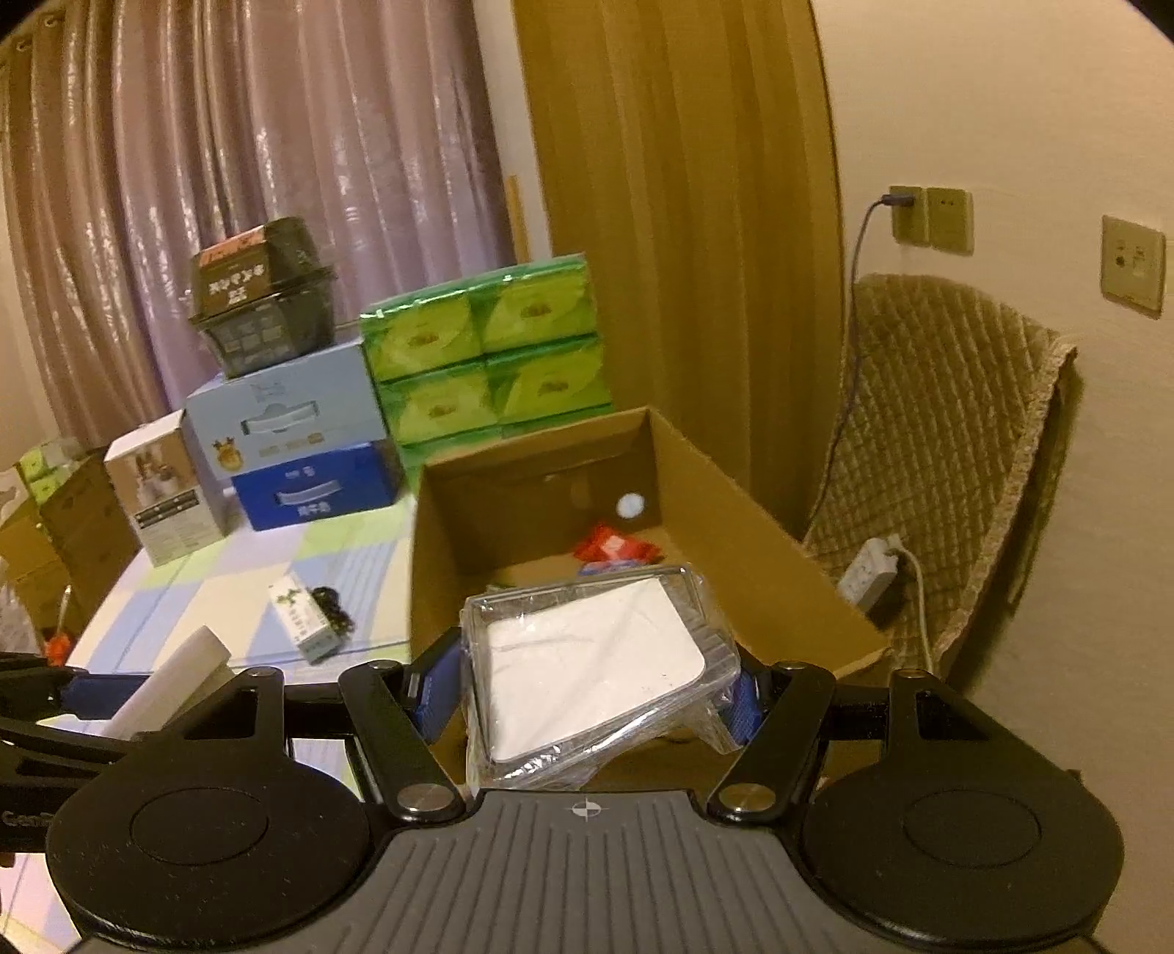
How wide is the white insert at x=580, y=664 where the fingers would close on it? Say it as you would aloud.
Five centimetres.

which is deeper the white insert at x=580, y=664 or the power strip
The power strip.

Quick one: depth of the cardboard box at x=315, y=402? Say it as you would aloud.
Sixty centimetres.

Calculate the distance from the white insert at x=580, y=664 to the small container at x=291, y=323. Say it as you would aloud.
Sixty-two centimetres.

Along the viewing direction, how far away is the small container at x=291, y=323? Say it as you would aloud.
Fifty-six centimetres.

